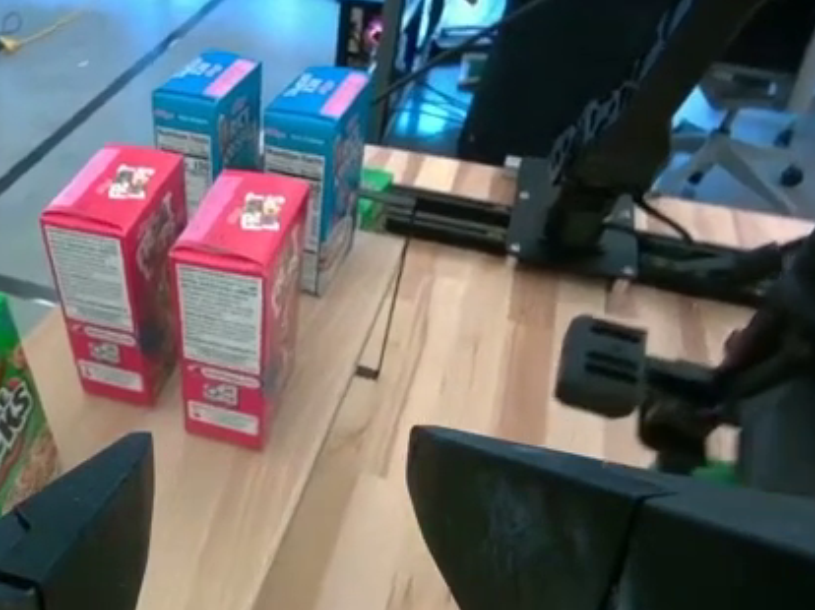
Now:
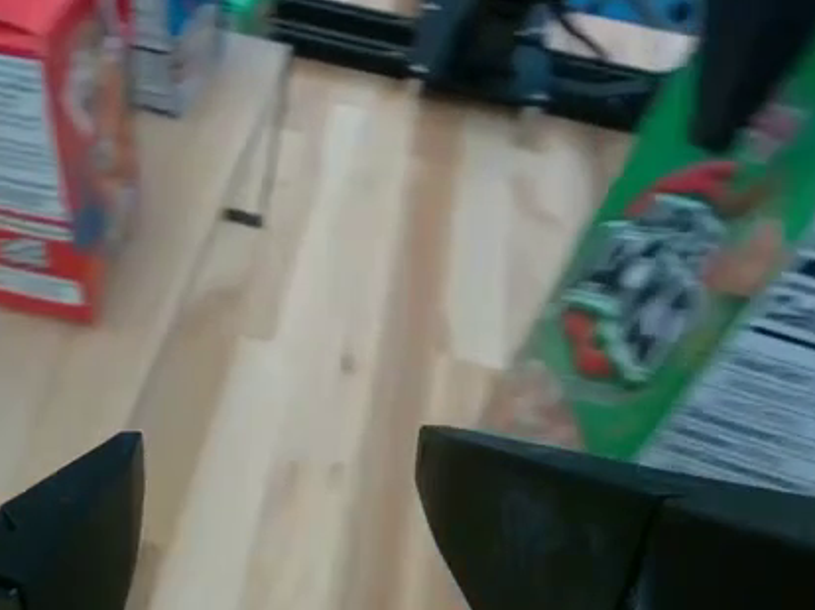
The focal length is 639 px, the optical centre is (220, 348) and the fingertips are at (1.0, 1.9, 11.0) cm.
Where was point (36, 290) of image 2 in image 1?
[224, 421]
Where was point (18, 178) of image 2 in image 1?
[231, 345]
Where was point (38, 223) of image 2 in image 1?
[236, 374]
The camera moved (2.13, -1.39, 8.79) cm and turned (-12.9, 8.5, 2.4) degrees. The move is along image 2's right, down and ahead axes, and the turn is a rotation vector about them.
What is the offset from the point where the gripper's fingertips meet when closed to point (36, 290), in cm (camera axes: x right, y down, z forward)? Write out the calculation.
Match in image 1: (224, 421)
Lens distortion: small
With the camera's turn undone = (224, 421) rotated by (12.9, -8.5, -2.4) degrees = (128, 278)
Parallax in x = 128 − 36 = 92 px
Pixels from centre = 128 − 220 = -92 px
Depth = (focal length × move right − pixels from centre × move ahead) ÷ parallax = (639 × 2.13 − (-92) × 8.79) ÷ 92 = (1361.07 − (-808.68)) ÷ 92 = 2169.75 ÷ 92 = 23.6 cm
Right of the camera = (x − centre x) × depth ÷ focal length = (36 − 220) × 23.6 ÷ 639 = -6.8 cm
Down from the camera = (y − centre y) × depth ÷ focal length = (290 − 348) × 23.6 ÷ 639 = -2.1 cm
From the fingertips = (right, down, depth) − fingertips = (-6.8, -2.1, 23.6) − (1.0, 1.9, 11.0) = (-7.8, -4.0, 12.6) cm
Is that point where the fingertips would close? no
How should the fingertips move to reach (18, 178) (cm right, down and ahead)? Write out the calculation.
Match in image 1: (231, 345)
Lens distortion: small
With the camera's turn undone = (231, 345) rotated by (12.9, -8.5, -2.4) degrees = (131, 199)
Parallax in x = 131 − 18 = 113 px
Pixels from centre = 131 − 220 = -89 px
Depth = (focal length × move right − pixels from centre × move ahead) ÷ parallax = (639 × 2.13 − (-89) × 8.79) ÷ 113 = (1361.07 − (-782.31)) ÷ 113 = 2143.38 ÷ 113 = 19.0 cm
Right of the camera = (x − centre x) × depth ÷ focal length = (18 − 220) × 19.0 ÷ 639 = -6.0 cm
Down from the camera = (y − centre y) × depth ÷ focal length = (178 − 348) × 19.0 ÷ 639 = -5.1 cm
From the fingertips = (right, down, depth) − fingertips = (-6.0, -5.1, 19.0) − (1.0, 1.9, 11.0) = (-7.0, -7.0, 8.0) cm
Is that point where the fingertips would close? no
